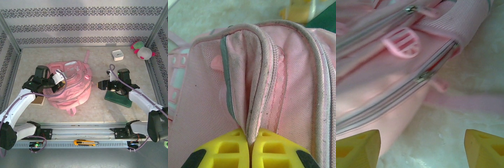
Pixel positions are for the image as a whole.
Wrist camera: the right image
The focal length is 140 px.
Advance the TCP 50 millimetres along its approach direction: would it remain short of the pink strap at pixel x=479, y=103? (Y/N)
Y

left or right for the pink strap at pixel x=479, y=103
right

